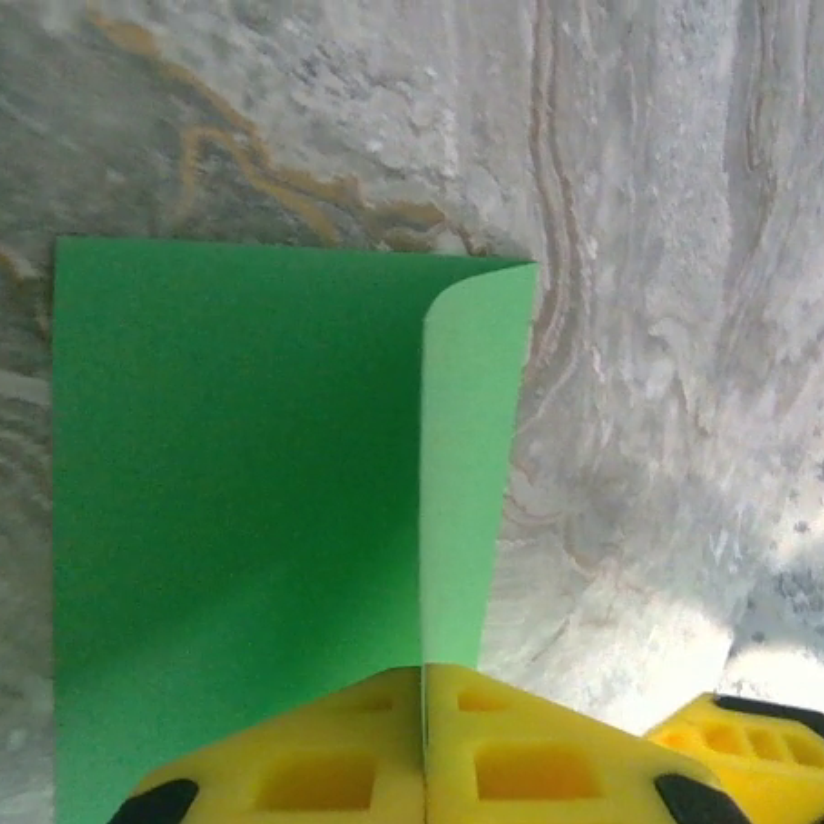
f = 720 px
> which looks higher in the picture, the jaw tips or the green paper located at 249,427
The green paper located at 249,427
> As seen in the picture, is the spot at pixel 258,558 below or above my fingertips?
Above
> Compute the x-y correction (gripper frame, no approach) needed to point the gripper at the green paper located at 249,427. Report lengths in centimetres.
Left by 2.3 centimetres, then up by 3.2 centimetres
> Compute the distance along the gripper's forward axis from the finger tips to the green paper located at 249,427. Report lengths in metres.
0.017 metres
